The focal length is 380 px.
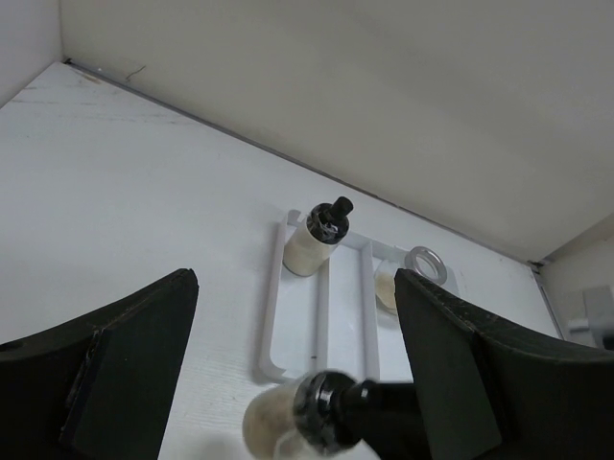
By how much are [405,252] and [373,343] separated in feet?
0.638

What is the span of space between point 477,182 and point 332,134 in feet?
1.082

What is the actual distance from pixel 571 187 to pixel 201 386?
32.28 inches

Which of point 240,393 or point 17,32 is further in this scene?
point 17,32

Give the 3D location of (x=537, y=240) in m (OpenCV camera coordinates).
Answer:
(0.561, 0.011, 0.916)

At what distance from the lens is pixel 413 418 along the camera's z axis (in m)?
0.231

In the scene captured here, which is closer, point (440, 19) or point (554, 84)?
point (440, 19)

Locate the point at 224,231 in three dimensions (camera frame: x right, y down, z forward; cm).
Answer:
(-12.6, -0.6, 56.2)

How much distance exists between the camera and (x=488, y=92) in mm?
641

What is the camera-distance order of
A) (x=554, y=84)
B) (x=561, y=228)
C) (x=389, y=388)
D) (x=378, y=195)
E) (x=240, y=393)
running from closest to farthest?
(x=389, y=388), (x=240, y=393), (x=554, y=84), (x=378, y=195), (x=561, y=228)

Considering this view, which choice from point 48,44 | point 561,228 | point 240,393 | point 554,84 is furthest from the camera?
point 561,228

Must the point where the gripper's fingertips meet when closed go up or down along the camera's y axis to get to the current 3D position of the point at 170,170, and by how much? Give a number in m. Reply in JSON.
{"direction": "up", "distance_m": 0.118}

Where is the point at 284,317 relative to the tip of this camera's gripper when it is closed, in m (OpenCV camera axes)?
(-0.029, 0.097, 0.370)

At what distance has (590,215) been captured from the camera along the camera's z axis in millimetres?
849

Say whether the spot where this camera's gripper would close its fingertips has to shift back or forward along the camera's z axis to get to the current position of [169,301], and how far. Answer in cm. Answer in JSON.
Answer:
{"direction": "back", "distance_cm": 2.9}

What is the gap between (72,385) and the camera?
71 mm

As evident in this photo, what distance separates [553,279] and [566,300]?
70mm

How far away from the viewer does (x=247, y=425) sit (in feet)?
1.089

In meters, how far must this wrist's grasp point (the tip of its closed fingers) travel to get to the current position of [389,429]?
0.156

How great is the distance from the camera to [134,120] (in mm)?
609

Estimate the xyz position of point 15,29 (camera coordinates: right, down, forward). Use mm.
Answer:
(-388, -273, 493)

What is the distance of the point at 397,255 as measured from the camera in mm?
677

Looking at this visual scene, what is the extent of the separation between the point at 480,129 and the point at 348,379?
1.930 ft

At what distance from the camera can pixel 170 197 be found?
550 mm

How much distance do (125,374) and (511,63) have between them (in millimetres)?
707

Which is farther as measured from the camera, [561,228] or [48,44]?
[561,228]

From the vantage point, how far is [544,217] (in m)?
0.859
